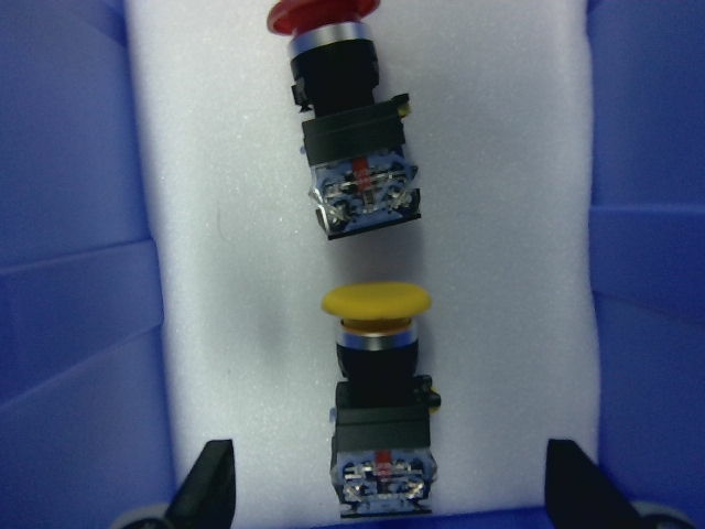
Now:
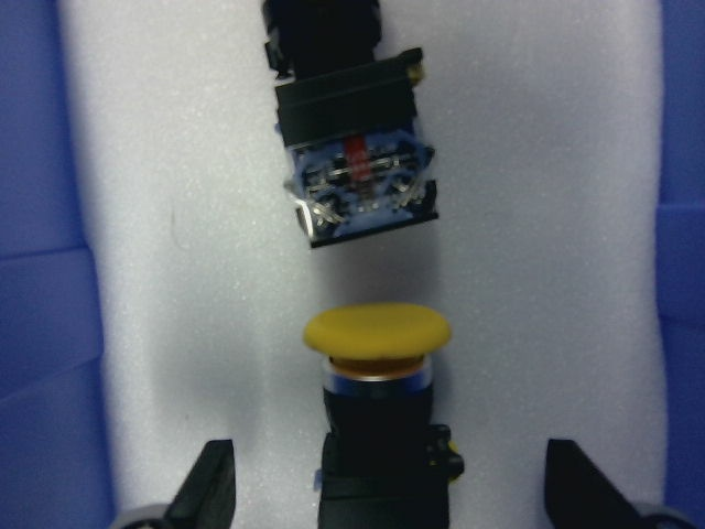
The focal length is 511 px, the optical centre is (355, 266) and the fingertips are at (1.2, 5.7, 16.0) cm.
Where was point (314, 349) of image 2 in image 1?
[329, 314]
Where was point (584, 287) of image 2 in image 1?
[534, 269]
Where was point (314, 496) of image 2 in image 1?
[328, 431]
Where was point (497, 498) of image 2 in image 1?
[469, 434]
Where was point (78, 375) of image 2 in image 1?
[144, 339]
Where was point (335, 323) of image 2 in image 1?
[344, 295]
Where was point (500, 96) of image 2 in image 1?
[469, 123]
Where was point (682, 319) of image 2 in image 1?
[610, 294]
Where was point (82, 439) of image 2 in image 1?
[146, 389]
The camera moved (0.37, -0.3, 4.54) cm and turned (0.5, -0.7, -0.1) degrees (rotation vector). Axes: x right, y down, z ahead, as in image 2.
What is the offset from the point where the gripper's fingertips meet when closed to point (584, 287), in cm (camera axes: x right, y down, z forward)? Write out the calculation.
Same point in image 1: (534, 269)
Lens distortion: small
With the camera's turn undone = (534, 269) rotated by (-0.5, 0.7, 0.1) degrees = (541, 274)
Disparity in x = 541 − 584 = -43 px
Pixels from centre = 541 − 355 = 186 px
Depth = (focal length × move right − pixels from centre × move ahead) ÷ disparity = (511 × 0.37 − 186 × 4.54) ÷ (-43) = (189.07 − 844.44) ÷ (-43) = -655.37 ÷ (-43) = 15.2 cm
Right of the camera = (x − centre x) × depth ÷ focal length = (584 − 355) × 15.2 ÷ 511 = 6.8 cm
Down from the camera = (y − centre y) × depth ÷ focal length = (287 − 266) × 15.2 ÷ 511 = 0.6 cm
From the fingertips = (right, down, depth) − fingertips = (6.8, 0.6, 15.2) − (1.2, 5.7, 16.0) = (5.6, -5.1, -0.8) cm
Between the fingers? no
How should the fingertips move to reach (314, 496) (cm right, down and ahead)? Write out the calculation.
Same point in image 1: (328, 431)
Lens distortion: small
With the camera's turn undone = (328, 431) rotated by (-0.5, 0.7, 0.1) degrees = (334, 436)
Disparity in y = 436 − 496 = -60 px
Pixels from centre = 436 − 266 = 170 px
Depth = (focal length × move down − pixels from centre × move ahead) ÷ disparity = (511 × (-0.3) − 170 × 4.54) ÷ (-60) = (-153.3 − 771.8) ÷ (-60) = -925.1 ÷ (-60) = 15.4 cm
Right of the camera = (x − centre x) × depth ÷ focal length = (314 − 355) × 15.4 ÷ 511 = -1.2 cm
Down from the camera = (y − centre y) × depth ÷ focal length = (496 − 266) × 15.4 ÷ 511 = 6.9 cm
From the fingertips = (right, down, depth) − fingertips = (-1.2, 6.9, 15.4) − (1.2, 5.7, 16.0) = (-2.4, 1.2, -0.6) cm
Between the fingers? maybe
